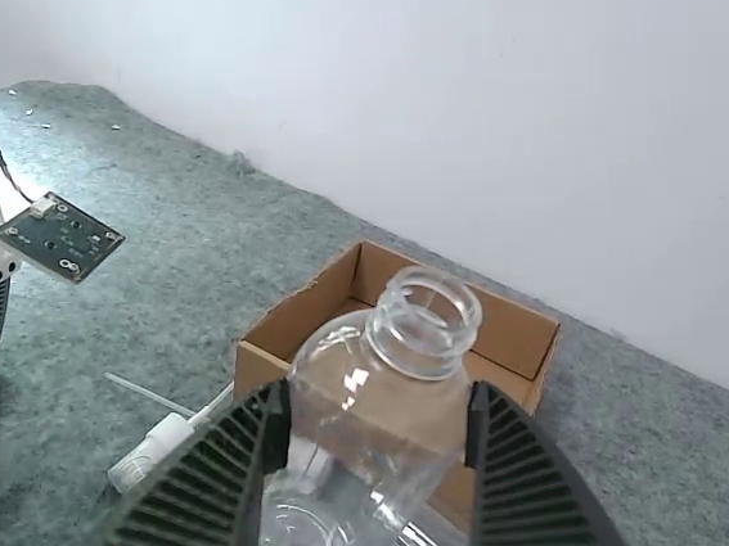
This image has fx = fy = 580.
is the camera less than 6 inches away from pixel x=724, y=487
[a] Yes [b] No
[b]
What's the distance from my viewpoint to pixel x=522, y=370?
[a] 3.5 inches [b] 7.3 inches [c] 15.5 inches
[c]
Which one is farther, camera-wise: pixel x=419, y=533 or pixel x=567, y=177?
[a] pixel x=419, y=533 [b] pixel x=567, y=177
[b]
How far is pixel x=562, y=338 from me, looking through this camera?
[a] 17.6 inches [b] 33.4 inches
[a]
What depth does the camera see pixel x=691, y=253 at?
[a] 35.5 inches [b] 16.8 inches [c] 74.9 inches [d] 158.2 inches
[b]
